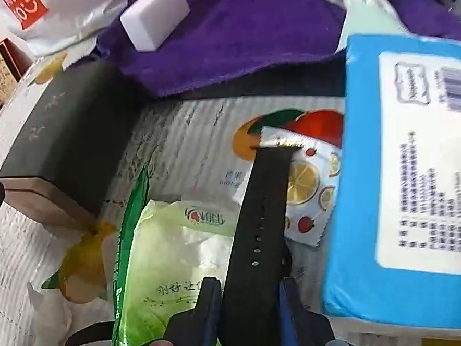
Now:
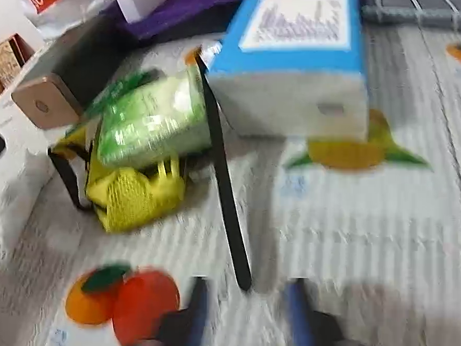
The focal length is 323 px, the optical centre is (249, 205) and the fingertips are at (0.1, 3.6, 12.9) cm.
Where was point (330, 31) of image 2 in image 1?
out of view
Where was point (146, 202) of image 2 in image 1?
out of view
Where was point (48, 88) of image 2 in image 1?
[38, 197]
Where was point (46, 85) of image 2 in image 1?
[35, 194]
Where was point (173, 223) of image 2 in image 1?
out of view
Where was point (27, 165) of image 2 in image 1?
[35, 312]
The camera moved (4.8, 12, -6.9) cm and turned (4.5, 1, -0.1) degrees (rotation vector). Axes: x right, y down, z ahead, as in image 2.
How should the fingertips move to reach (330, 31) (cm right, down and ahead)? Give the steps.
In image 1: out of view, so can't triangulate
Depth ≈ 16.4 cm
Right of the camera ≈ 4.7 cm
Down from the camera ≈ -10.1 cm
From the fingertips = (right, down, depth) − fingertips = (4.7, -10.1, 16.4) − (0.1, 3.6, 12.9) = (4.6, -13.7, 3.5) cm
Would closing now pinch that exact spot? no
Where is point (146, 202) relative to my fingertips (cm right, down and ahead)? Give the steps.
In image 1: out of view, so can't triangulate
Depth ≈ 17.6 cm
Right of the camera ≈ -5.8 cm
Down from the camera ≈ -0.2 cm
From the fingertips = (right, down, depth) − fingertips = (-5.8, -0.2, 17.6) − (0.1, 3.6, 12.9) = (-5.9, -3.8, 4.7) cm
Would closing now pinch that exact spot? no
